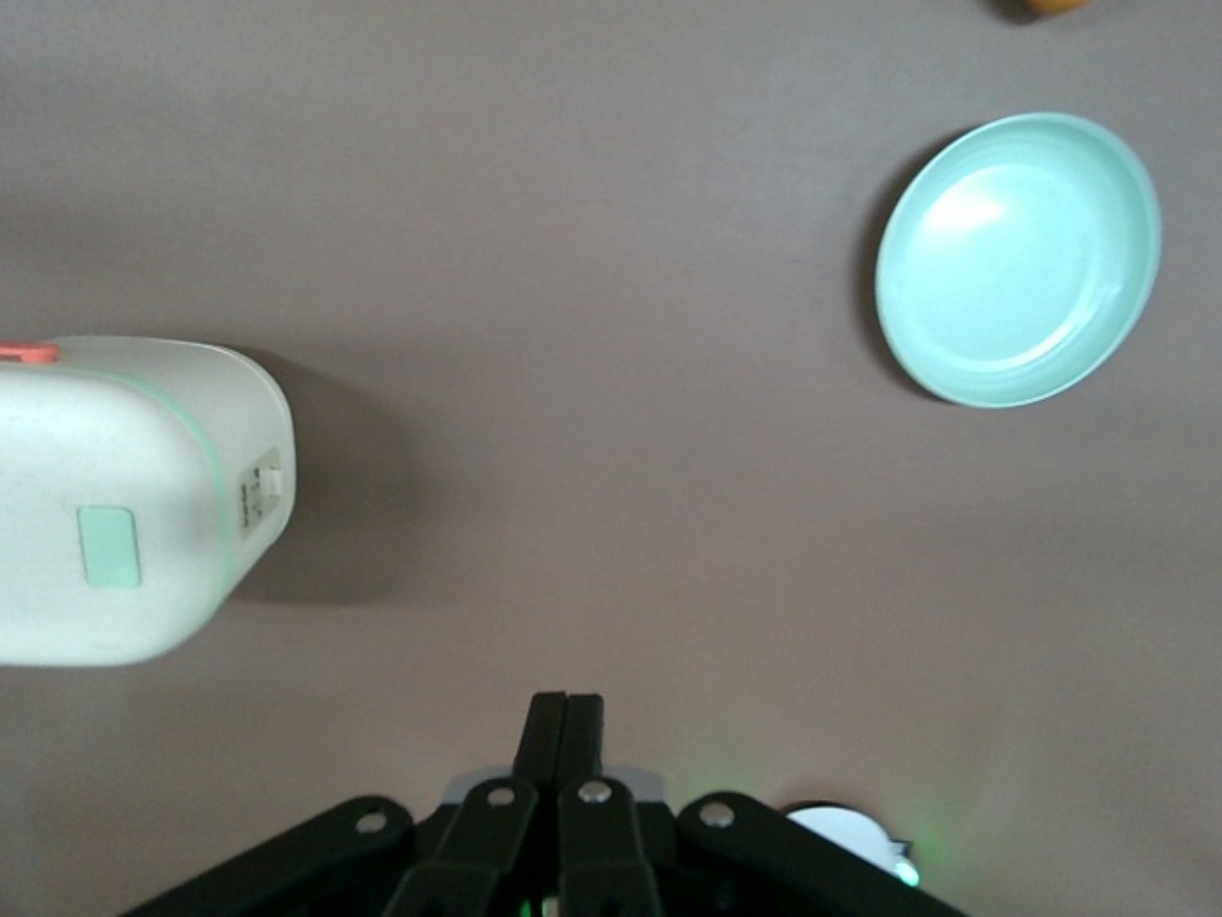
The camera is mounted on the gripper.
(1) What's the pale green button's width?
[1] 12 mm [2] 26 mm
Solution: 2
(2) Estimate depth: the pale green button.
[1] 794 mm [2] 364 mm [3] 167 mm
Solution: 2
